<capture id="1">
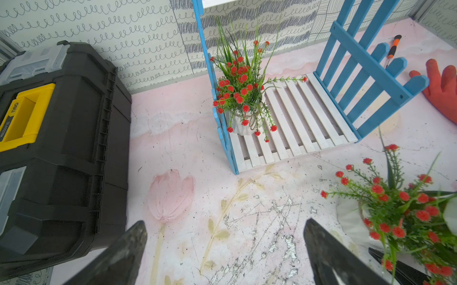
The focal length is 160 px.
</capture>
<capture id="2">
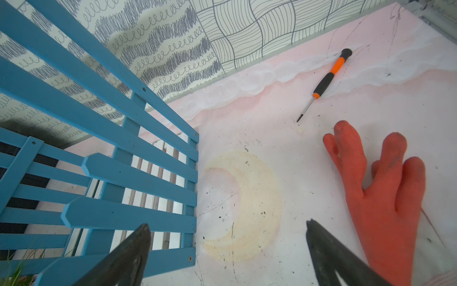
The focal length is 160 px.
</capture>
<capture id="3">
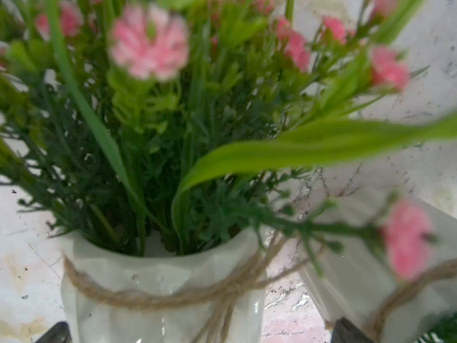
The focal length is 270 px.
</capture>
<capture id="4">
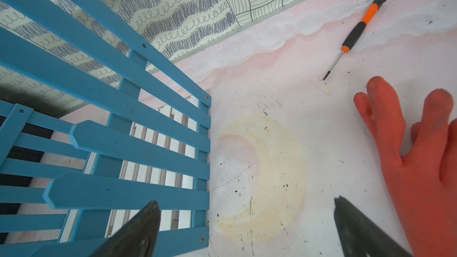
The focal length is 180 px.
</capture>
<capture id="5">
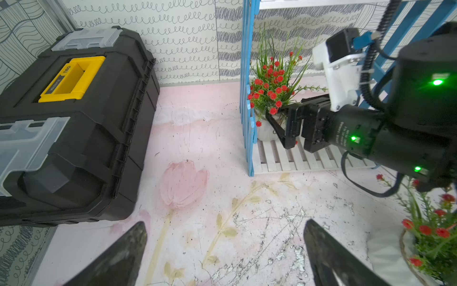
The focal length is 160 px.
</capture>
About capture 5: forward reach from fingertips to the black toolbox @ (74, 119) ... 154 mm
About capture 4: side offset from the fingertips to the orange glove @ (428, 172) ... 151 mm to the right
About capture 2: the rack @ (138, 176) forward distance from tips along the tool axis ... 82 mm
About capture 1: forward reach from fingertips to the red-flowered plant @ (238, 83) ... 192 mm
